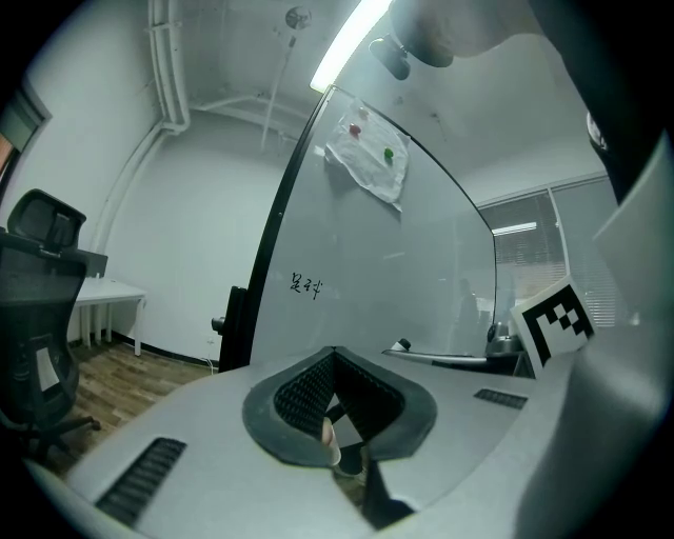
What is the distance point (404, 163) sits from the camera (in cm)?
36.4

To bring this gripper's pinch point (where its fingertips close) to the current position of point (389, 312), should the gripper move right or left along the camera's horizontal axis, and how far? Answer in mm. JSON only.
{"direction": "right", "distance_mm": 100}

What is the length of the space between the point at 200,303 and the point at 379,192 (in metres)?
2.08

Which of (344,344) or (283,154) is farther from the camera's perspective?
(283,154)

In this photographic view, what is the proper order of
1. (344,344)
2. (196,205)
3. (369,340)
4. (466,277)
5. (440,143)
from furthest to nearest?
(440,143)
(196,205)
(466,277)
(369,340)
(344,344)

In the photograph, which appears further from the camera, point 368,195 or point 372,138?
point 372,138

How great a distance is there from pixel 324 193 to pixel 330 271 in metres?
0.13

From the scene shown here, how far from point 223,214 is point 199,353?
5.618 feet

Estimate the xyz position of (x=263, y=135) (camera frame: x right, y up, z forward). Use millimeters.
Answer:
(-946, 1803, 1650)

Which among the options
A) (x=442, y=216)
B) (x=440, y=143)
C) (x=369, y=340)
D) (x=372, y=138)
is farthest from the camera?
(x=440, y=143)

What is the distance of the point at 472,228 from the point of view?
1.832 feet

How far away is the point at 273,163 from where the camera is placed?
1.94 meters

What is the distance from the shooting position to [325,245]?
248mm

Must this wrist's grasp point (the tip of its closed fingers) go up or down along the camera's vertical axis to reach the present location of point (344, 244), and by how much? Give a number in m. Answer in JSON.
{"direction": "up", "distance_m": 0.094}

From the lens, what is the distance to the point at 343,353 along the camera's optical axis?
0.10 metres

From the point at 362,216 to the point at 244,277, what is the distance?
185.5 cm

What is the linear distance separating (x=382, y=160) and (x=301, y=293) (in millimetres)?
352

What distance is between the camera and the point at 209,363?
1470 mm

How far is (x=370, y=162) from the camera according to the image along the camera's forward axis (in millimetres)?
307

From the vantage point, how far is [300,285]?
0.23 m

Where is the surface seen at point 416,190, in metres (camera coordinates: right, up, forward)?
(0.222, 0.214, 0.374)

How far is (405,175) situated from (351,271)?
1.022ft

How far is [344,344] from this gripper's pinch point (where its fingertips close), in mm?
158

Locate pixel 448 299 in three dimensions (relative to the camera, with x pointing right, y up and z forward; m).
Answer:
(0.336, -0.090, 0.406)

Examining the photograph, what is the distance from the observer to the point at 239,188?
1.73m

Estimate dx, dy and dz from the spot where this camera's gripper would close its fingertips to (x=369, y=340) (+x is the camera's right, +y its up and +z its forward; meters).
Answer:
(0.055, -0.077, 0.161)

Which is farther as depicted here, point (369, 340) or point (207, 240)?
point (207, 240)
